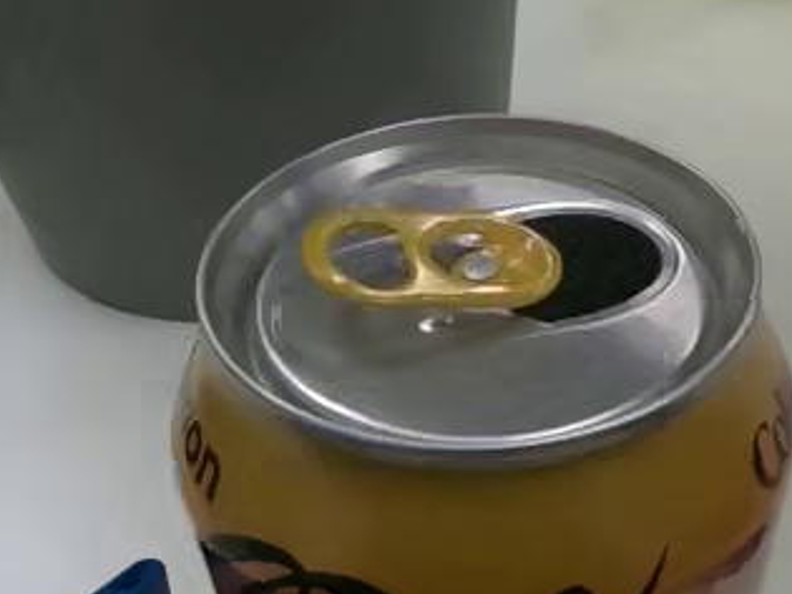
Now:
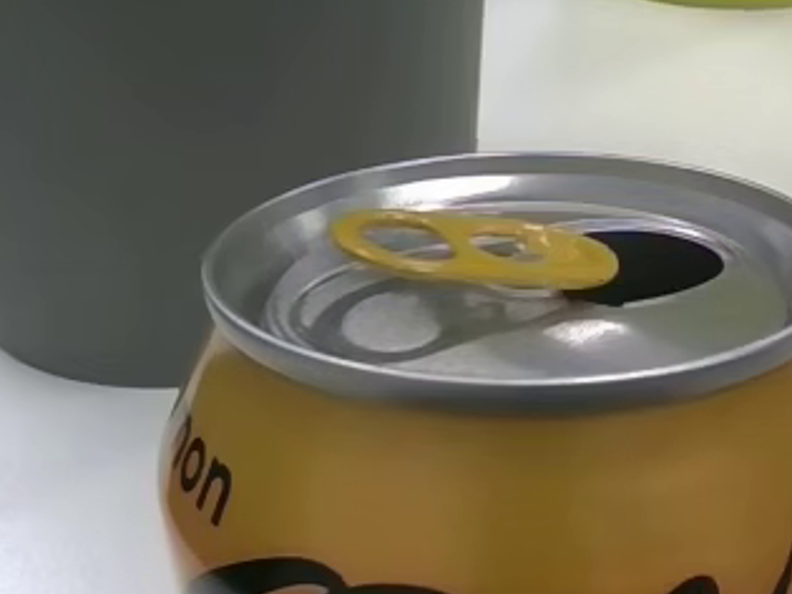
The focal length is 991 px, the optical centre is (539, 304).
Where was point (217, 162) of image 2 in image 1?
[269, 108]
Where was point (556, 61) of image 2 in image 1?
[579, 33]
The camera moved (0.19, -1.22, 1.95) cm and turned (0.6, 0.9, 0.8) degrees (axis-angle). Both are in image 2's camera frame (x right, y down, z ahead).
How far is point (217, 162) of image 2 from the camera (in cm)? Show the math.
Same point in image 1: (269, 108)
Lens distortion: small
Corrected for the turn = (269, 108) rotated by (-0.6, -0.9, -0.8) degrees = (250, 122)
Disparity in y = 122 - 162 = -40 px
Pixels from centre = 122 - 304 = -182 px
Depth = (focal length × move down - pixels from centre × move ahead) / disparity = (991 × (-1.22) - (-182) × 1.95) / (-40) = (-1209.02 - (-354.9)) / (-40) = -854.12 / (-40) = 21.4 cm
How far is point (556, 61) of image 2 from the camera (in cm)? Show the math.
Same point in image 1: (579, 33)
Lens distortion: small
Corrected for the turn = (579, 33) rotated by (-0.6, -0.9, -0.8) degrees = (560, 44)
Disparity in y = 44 - 61 = -17 px
Pixels from centre = 44 - 304 = -260 px
Depth = (focal length × move down - pixels from centre × move ahead) / disparity = (991 × (-1.22) - (-260) × 1.95) / (-17) = (-1209.02 - (-507)) / (-17) = -702.02 / (-17) = 41.3 cm
